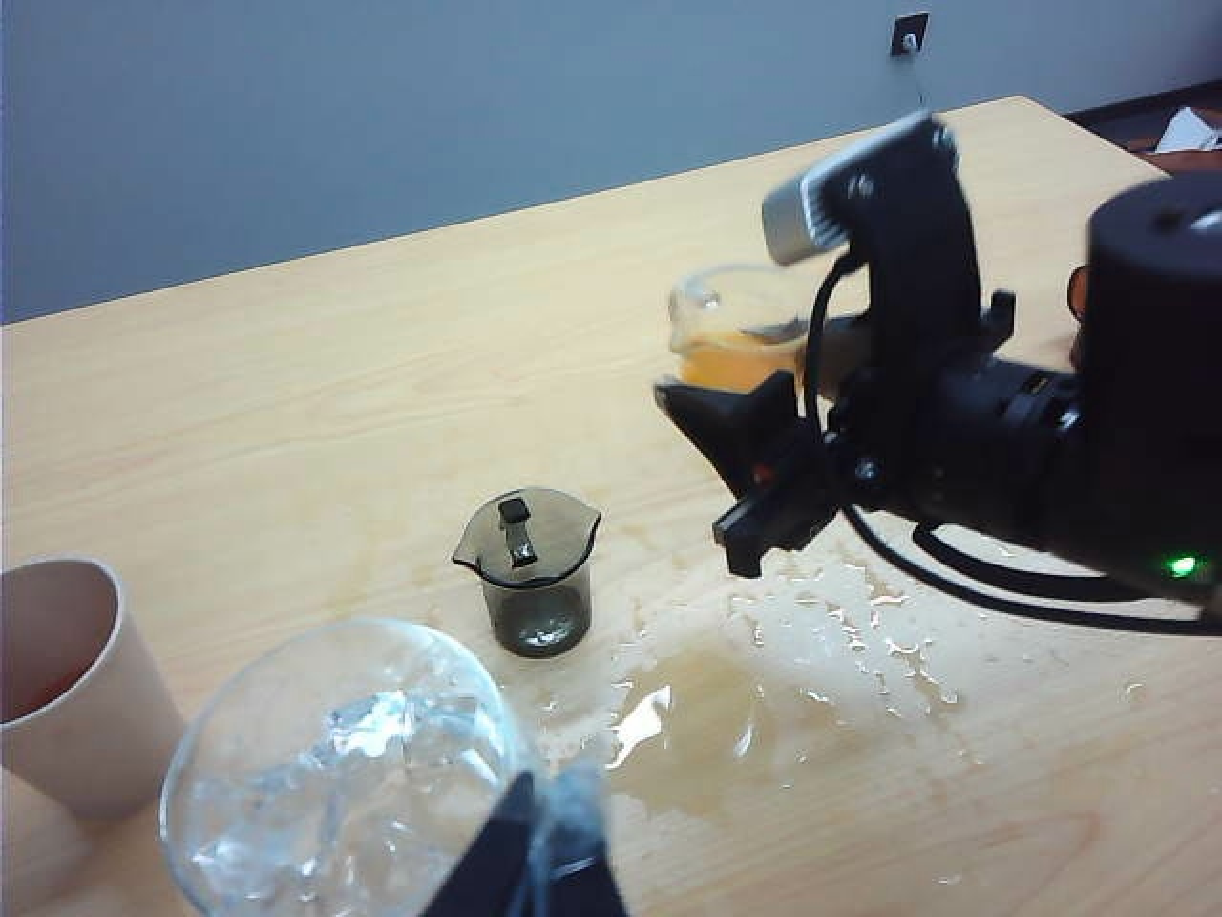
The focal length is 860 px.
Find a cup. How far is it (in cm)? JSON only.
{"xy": [90, 730], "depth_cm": 31.8}
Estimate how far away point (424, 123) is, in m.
1.672
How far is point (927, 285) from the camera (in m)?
0.264
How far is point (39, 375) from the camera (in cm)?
58.1
